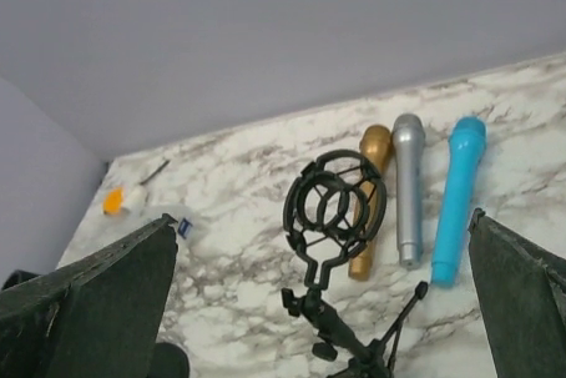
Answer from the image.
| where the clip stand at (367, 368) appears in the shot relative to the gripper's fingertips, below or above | below |
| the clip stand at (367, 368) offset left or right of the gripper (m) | right by 0.032 |
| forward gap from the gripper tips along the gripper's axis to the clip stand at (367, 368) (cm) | 7.2 |
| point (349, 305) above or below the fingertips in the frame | below |
